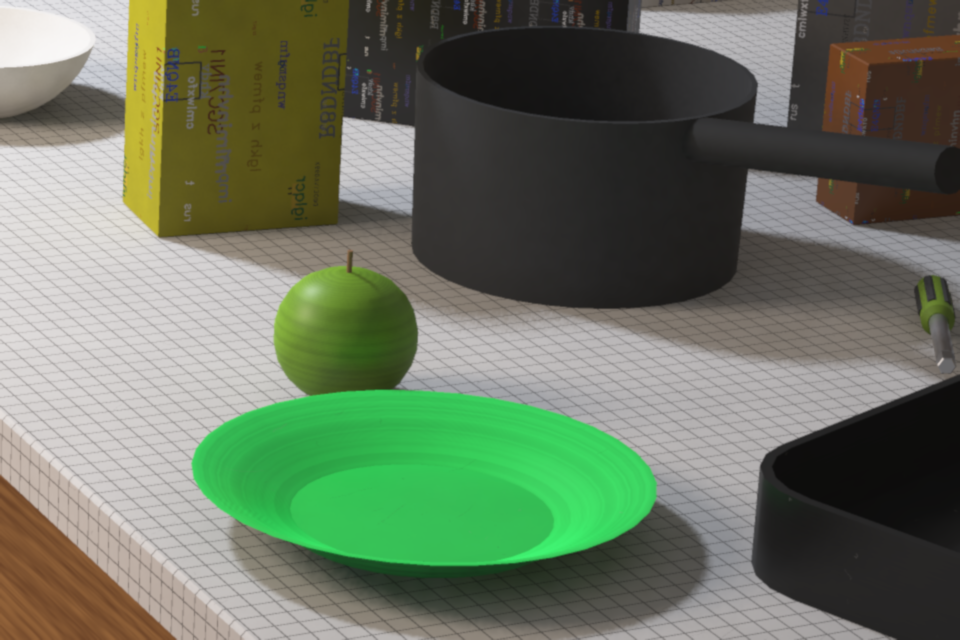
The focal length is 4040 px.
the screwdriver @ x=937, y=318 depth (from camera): 6 ft.
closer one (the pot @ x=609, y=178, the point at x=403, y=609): The point at x=403, y=609.
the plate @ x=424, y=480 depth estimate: 6 ft.
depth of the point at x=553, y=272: 6 ft.
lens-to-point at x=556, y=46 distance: 7 ft.
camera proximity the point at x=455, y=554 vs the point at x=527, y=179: The point at x=455, y=554.
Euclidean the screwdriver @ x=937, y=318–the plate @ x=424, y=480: 1 ft.
